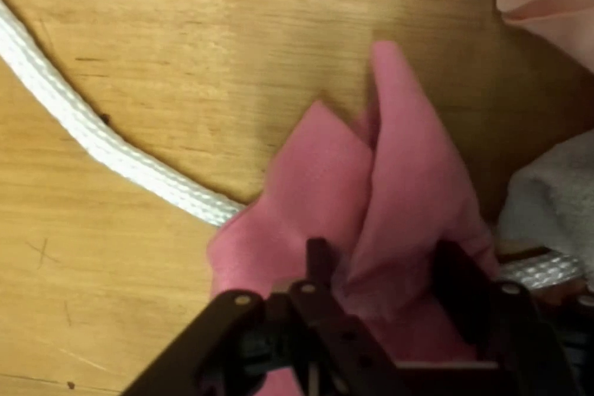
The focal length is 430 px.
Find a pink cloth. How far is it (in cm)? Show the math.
Location: (368, 186)
Opposite edges: (275, 157), (491, 236)
Apparent span = √((491 - 275)² + (236 - 157)²) = 230 px
Physical span ≈ 8.9 cm
Depth = focal length × physical span / apparent span = 430 × 8.9 / 230 = 16.6 cm
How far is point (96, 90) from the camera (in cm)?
18.1
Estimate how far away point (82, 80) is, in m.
0.179
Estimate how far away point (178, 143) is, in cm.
18.6
